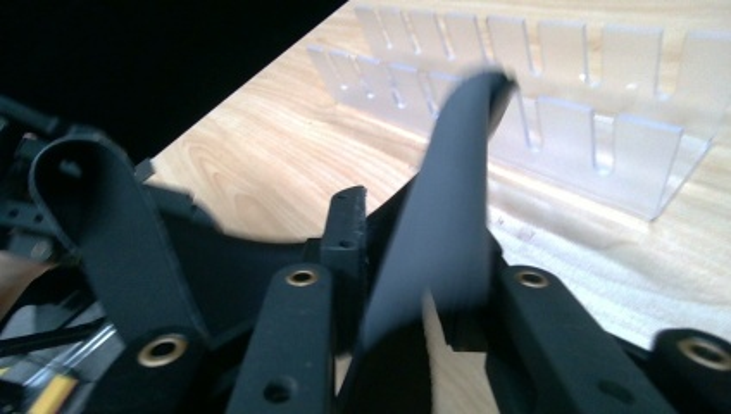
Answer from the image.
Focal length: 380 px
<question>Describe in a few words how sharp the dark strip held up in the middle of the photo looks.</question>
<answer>Blurry, especially at the tip</answer>
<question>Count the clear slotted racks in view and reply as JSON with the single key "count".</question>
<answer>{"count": 1}</answer>
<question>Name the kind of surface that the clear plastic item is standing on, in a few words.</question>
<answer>Light wood-grain tabletop</answer>
<question>Tell me which of the surface at x=50, y=195 and the surface at x=561, y=28 is more distant from the lens.</question>
<answer>the surface at x=561, y=28</answer>
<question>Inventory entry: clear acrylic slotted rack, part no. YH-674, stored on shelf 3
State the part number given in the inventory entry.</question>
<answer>YH-674</answer>
<question>Tell me if the surface at x=631, y=218 is beyond 10 in from the camera.</question>
<answer>nope</answer>
